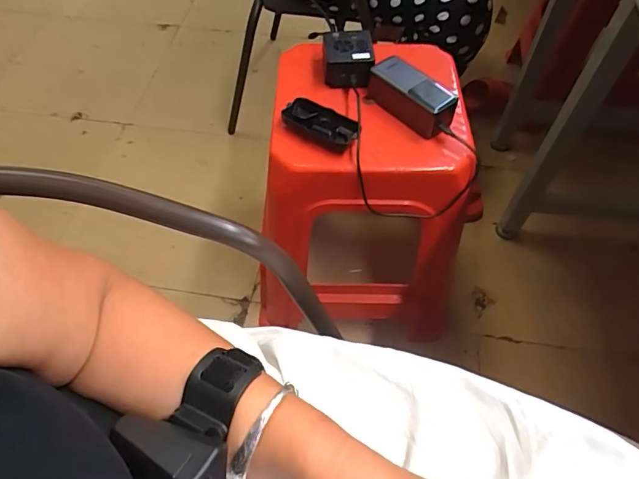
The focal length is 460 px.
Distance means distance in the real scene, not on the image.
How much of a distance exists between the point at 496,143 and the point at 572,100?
57.9 cm

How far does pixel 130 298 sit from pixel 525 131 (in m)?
1.236

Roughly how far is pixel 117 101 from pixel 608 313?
154.2 cm

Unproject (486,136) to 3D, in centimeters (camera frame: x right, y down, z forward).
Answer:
(51.0, -31.7, 141.0)

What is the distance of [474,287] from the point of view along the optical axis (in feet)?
3.466

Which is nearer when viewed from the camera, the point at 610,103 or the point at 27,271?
the point at 27,271

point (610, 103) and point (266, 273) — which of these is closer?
point (266, 273)

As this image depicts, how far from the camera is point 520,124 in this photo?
126.6 cm

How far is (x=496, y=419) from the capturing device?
0.316 metres

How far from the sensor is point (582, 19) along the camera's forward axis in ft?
3.380

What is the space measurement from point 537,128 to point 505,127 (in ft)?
0.302

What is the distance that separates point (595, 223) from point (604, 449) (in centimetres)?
99.2

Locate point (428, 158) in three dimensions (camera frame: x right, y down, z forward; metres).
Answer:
(0.154, -0.115, 0.651)

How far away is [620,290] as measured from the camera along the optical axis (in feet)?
3.422

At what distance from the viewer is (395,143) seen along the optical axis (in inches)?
25.84

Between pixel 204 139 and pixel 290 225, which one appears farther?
pixel 204 139

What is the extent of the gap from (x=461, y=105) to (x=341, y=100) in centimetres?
18.4

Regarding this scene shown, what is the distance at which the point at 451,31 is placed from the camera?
36.14 inches

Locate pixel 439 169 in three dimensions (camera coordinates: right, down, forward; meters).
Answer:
(0.166, -0.096, 0.636)

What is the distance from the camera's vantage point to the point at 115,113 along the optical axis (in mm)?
1470

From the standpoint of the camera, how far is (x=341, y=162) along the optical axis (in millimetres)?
635

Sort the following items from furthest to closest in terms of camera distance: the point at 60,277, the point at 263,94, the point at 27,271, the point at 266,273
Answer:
the point at 263,94 > the point at 266,273 > the point at 60,277 > the point at 27,271

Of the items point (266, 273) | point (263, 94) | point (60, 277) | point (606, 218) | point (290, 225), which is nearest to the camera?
point (60, 277)
